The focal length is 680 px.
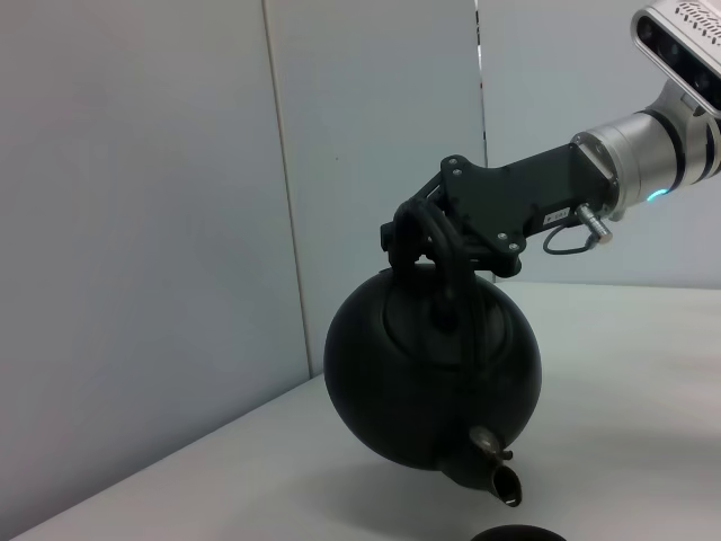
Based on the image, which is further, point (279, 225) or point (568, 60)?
point (568, 60)

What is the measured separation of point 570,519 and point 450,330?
0.461ft

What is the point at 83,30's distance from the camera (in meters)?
0.475

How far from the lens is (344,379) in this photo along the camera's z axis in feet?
1.209

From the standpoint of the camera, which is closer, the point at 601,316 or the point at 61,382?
the point at 61,382

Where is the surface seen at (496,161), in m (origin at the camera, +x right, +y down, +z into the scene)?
(0.201, -0.156, 0.963)

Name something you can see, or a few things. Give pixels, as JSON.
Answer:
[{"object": "handle", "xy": [442, 262]}]

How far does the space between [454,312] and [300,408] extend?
0.966ft

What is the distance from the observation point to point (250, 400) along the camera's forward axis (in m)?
0.625

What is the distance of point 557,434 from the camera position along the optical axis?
19.82 inches

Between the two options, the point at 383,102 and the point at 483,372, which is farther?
the point at 383,102

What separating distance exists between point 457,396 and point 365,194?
1.396 ft

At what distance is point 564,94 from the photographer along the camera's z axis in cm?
88.8

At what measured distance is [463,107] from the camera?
902 millimetres

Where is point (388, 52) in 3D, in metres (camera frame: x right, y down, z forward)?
(0.039, -0.244, 0.760)

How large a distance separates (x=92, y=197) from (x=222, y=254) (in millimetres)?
127

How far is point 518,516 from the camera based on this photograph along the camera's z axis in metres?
0.405

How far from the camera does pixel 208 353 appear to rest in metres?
0.582
